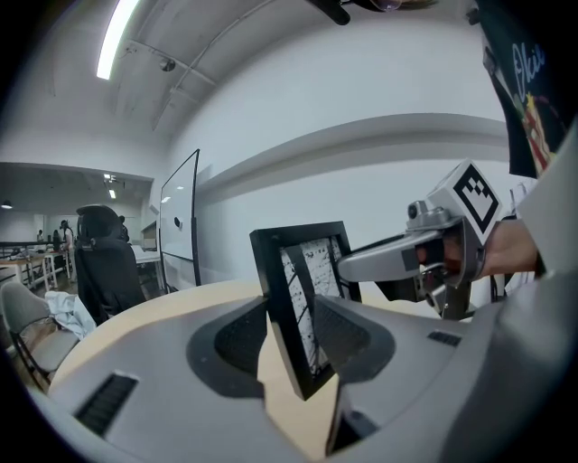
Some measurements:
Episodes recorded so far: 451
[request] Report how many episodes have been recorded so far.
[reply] 451 episodes
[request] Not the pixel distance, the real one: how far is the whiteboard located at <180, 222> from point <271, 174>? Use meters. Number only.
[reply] 0.934
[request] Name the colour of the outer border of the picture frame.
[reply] The border of the picture frame is black.
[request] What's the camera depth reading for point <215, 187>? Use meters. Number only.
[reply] 1.273
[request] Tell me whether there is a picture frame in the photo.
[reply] Yes, there is.
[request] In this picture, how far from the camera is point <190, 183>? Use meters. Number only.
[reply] 0.960
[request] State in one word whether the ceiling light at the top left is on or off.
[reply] On
